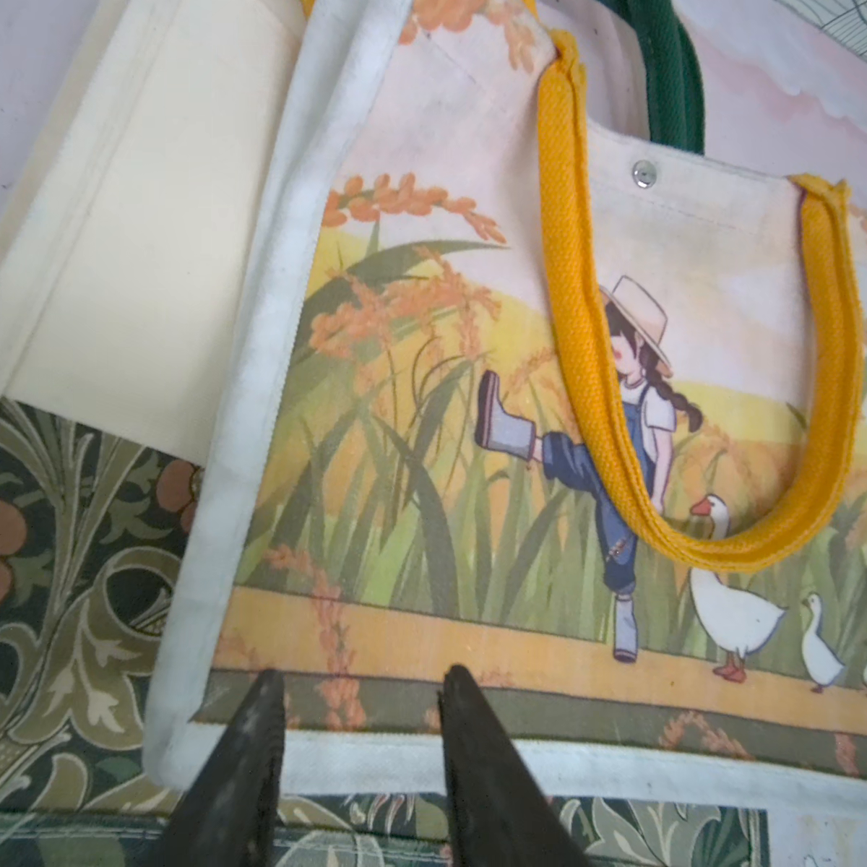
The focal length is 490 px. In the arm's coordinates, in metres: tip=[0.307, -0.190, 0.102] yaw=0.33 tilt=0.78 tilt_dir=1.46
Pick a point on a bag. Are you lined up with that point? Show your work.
Bag: pixel (443, 471)
Going straight down, the gripper lands at: (294, 644)
Gap right in the picture ≈ 0.048 m
Gap up in the picture ≈ 0.049 m
Picture right, in the arm's axes = (cos(yaw), sin(yaw)) = (cos(0.33), sin(0.33)) = (0.946, 0.324)
Picture up, in the arm's axes = (-sin(yaw), cos(yaw)) = (-0.324, 0.946)
Move = gap right × picture right + gap up × picture up = 0.048 × (0.946, 0.324) + 0.049 × (-0.324, 0.946) = (0.030, 0.062) m
New position = tip + move = (0.307, -0.190) + (0.030, 0.062) = (0.337, -0.128) m
Length of the move = √(0.030² + 0.062²) = 0.069 m
Lined up (within 0.02 m)? 0.069 ≥ 0.02, so no
